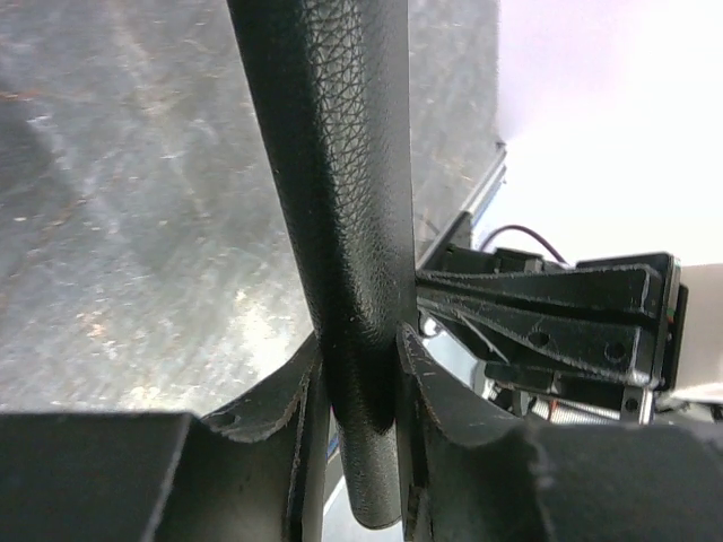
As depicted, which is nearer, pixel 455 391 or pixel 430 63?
pixel 455 391

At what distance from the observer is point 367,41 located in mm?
78

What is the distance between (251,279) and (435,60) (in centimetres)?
32.3

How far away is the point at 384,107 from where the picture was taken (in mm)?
88

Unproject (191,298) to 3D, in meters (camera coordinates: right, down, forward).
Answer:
(-0.101, 0.015, 0.253)

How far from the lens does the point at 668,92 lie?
0.600 metres

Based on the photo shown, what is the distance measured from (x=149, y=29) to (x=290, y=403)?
0.201 metres

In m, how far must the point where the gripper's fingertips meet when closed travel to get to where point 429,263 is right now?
0.416

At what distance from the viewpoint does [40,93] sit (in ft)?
0.559

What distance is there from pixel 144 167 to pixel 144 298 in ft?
0.217

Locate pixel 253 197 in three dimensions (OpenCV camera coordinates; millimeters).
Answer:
(-72, -48, 279)

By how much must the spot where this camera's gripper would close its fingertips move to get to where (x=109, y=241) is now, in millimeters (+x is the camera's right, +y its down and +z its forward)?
(-119, -33, 56)

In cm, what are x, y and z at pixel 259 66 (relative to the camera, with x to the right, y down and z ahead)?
(-1.9, -3.5, 7.5)

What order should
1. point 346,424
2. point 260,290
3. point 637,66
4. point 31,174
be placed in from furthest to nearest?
1. point 637,66
2. point 260,290
3. point 31,174
4. point 346,424

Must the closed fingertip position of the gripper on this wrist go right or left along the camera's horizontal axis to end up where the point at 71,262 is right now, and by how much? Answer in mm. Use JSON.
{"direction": "left", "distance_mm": 129}

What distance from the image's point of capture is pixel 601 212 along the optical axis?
76.3cm

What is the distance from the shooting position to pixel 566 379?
8.93 inches

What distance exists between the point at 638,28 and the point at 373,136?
2.187 feet

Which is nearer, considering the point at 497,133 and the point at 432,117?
the point at 432,117

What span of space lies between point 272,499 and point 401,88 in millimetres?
85

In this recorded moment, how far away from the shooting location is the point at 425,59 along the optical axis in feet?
1.455

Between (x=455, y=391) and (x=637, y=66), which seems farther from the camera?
(x=637, y=66)

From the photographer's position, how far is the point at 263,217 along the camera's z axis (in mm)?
291

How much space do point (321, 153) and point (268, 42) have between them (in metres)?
0.020

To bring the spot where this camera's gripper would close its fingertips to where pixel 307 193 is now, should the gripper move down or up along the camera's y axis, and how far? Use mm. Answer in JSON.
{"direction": "up", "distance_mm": 34}

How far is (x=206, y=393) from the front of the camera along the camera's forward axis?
10.93 inches

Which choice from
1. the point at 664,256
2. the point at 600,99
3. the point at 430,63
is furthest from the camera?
the point at 600,99
